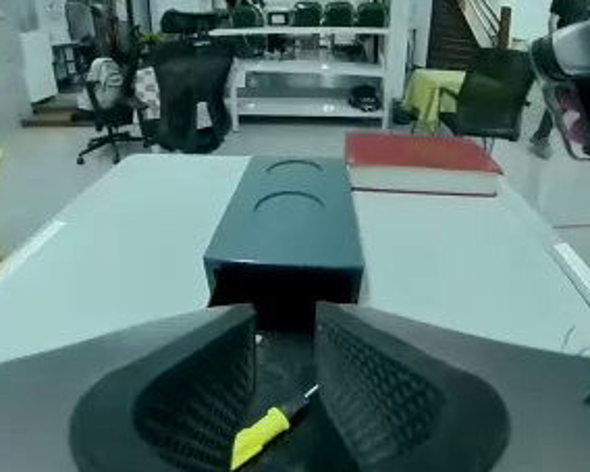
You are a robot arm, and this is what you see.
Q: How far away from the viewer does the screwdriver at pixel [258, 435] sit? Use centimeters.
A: 23.4 centimeters
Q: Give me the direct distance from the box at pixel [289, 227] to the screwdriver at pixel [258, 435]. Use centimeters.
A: 19.8 centimeters
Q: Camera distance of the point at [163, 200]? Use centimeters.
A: 52.3 centimeters
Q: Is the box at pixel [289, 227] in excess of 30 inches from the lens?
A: no
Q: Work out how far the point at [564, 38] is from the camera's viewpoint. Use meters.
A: 0.113 meters
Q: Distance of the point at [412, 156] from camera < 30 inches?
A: yes
